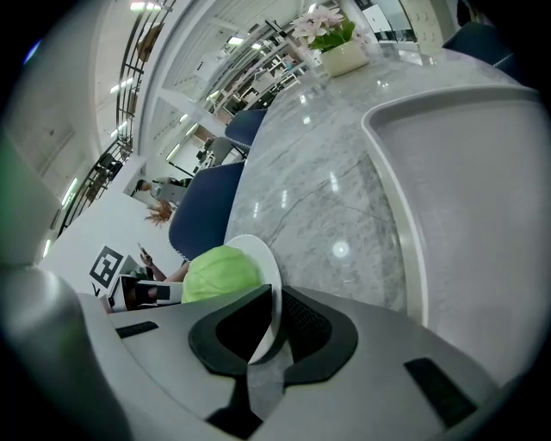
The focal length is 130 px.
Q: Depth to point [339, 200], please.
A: 11.0 centimetres.
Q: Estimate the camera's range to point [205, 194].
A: 36.7 centimetres.
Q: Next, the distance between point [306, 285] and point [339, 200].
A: 7.9 centimetres.
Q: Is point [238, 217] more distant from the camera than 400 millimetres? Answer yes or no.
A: No.
